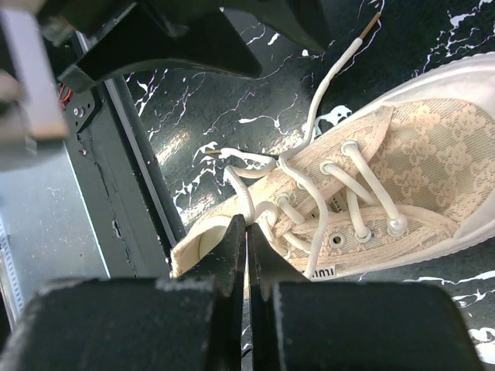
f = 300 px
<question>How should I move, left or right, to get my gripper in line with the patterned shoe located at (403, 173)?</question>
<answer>right</answer>
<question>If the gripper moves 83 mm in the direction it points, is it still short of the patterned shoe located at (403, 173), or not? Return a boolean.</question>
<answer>false</answer>
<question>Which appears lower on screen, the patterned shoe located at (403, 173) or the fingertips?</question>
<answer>the fingertips</answer>
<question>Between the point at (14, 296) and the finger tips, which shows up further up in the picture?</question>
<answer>the finger tips</answer>
